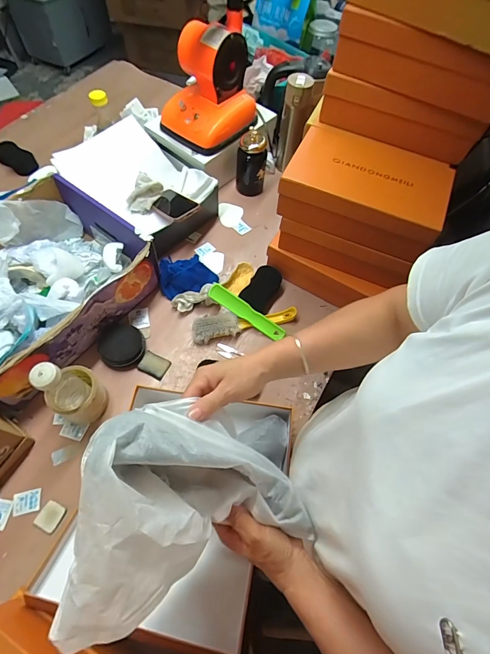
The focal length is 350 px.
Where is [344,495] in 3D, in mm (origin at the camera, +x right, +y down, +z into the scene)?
(97, 165, 341)

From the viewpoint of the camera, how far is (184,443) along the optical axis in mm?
325

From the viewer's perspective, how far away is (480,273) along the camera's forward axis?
27.4 cm

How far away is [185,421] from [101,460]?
118 mm

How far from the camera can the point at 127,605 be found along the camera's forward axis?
10.20 inches

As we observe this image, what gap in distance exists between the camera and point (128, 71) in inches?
46.93

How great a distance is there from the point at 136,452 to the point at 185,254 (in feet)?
2.140

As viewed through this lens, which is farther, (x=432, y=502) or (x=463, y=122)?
(x=463, y=122)

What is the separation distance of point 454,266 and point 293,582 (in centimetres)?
35.2

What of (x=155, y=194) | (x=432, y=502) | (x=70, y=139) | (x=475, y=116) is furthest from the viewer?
(x=70, y=139)

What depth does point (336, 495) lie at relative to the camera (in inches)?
14.10

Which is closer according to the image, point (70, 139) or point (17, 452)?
point (17, 452)

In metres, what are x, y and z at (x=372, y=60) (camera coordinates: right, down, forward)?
(0.216, -0.451, 0.589)

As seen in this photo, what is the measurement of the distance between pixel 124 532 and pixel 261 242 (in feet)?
2.463

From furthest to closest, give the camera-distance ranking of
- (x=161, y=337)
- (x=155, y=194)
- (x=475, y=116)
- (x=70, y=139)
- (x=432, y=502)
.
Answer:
1. (x=70, y=139)
2. (x=155, y=194)
3. (x=161, y=337)
4. (x=475, y=116)
5. (x=432, y=502)

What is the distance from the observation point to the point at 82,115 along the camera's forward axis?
42.88 inches

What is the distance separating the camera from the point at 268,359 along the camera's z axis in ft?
1.443

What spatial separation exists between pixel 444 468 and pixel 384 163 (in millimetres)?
651

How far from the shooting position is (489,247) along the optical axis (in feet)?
0.937

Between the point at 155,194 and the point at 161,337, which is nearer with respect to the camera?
the point at 161,337

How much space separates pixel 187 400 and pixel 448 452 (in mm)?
267

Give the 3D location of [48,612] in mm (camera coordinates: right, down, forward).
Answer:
(-263, 381, 464)

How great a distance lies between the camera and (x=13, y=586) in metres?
0.555
